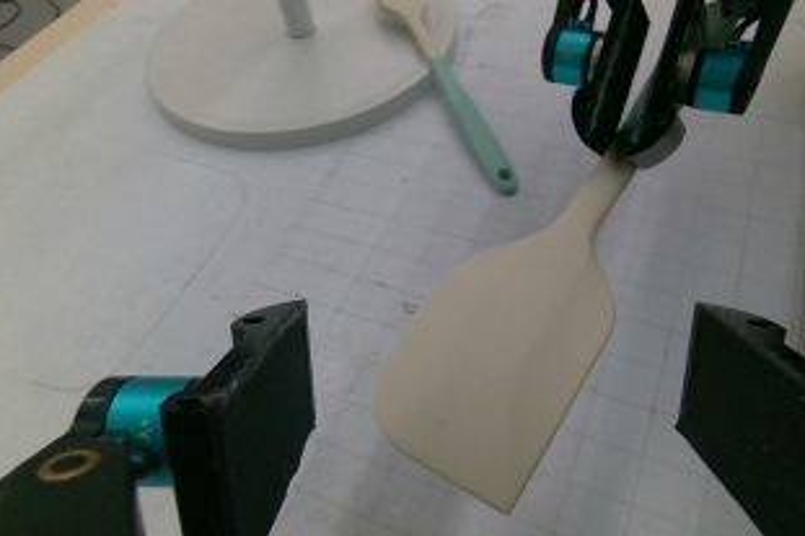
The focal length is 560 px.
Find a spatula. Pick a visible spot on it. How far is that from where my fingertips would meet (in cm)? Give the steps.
Where the fingertips would meet: pixel (490, 346), depth: about 11.4 cm
Spatula: pixel (506, 335), depth: about 12.6 cm
Ahead = object depth - fingertip depth = 12.6 - 11.4 = 1.2 cm
Right of the fingertips: about 0.5 cm
Down from the fingertips: about -0.2 cm
Total distance = sqrt(ahead^2 + right^2 + down^2) = sqrt(1.2^2 + 0.5^2 + (-0.2)^2) = 1.3 cm
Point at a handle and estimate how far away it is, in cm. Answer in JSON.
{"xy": [477, 135], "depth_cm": 30.5}
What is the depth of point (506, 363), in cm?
12.1
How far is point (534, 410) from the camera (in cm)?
11.4
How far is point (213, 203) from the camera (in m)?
0.31
